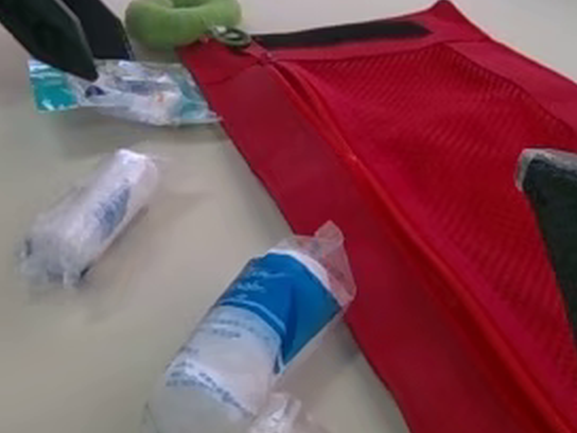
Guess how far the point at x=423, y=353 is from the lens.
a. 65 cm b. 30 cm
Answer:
b. 30 cm
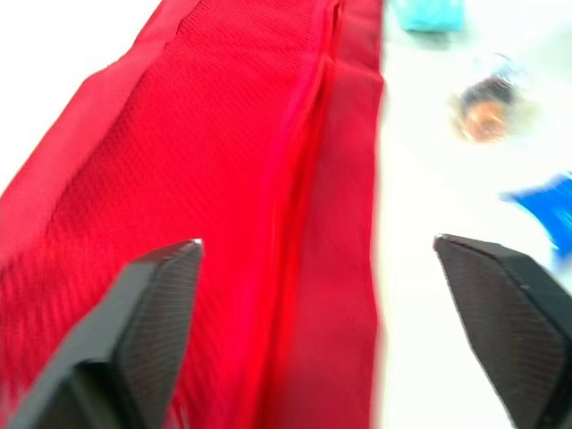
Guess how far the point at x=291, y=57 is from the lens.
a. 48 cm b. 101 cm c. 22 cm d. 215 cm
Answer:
c. 22 cm
